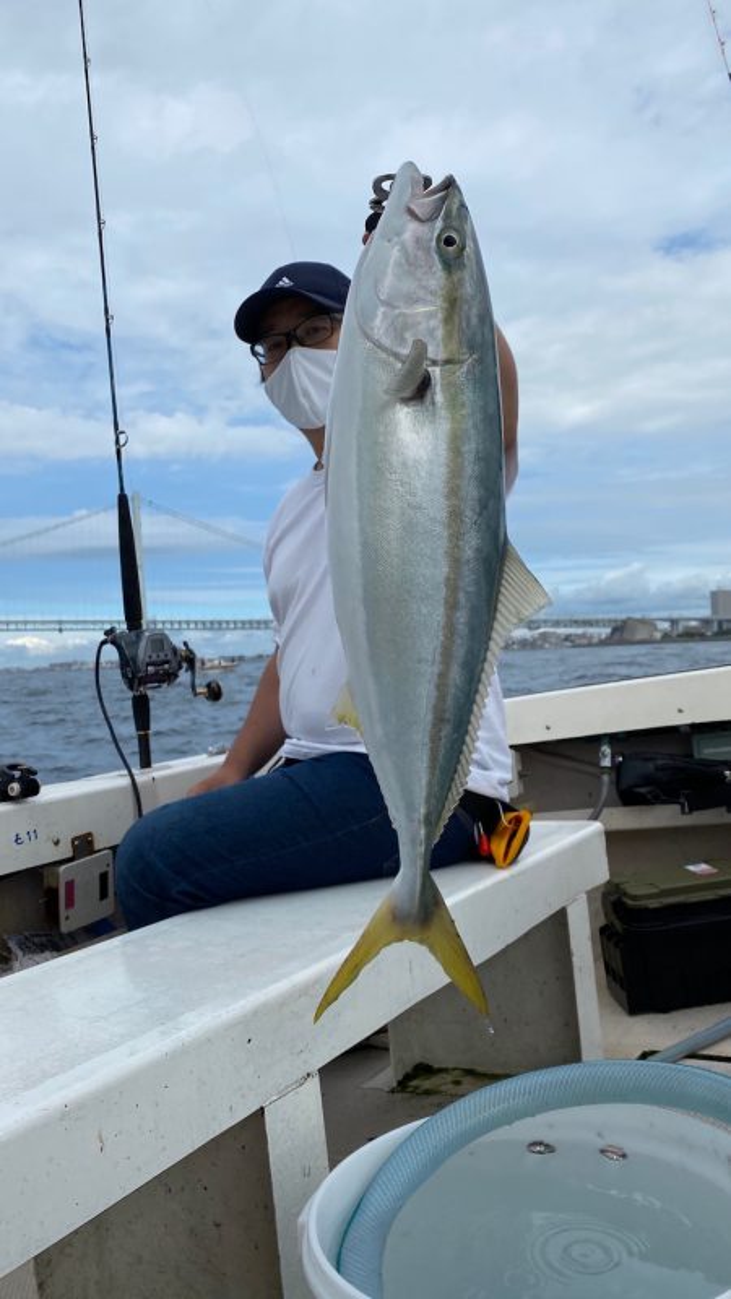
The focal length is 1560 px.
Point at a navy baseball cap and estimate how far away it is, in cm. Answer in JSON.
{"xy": [293, 286], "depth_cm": 274.0}
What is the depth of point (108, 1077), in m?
1.979
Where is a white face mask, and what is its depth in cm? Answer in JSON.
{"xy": [302, 385], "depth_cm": 264.0}
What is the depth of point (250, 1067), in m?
2.147
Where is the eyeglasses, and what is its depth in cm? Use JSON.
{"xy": [296, 336], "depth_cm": 279.2}
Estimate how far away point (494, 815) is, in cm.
282.6
